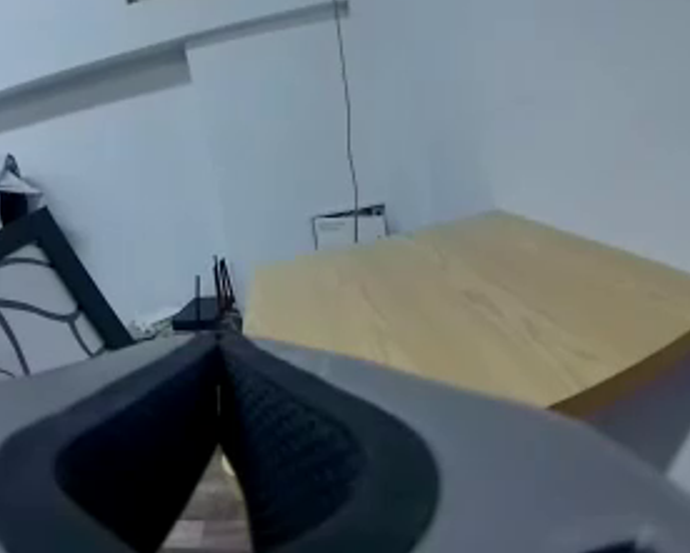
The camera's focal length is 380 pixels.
distance from camera to the surface at (328,266)?
~0.79m
distance from camera to the surface at (363,71)?
~1.28m
distance from camera to the surface at (46,166)?
~1.24m
distance from camera to the surface at (246,289)?
~1.49m
distance from camera to the surface at (28,346)?
~0.15m
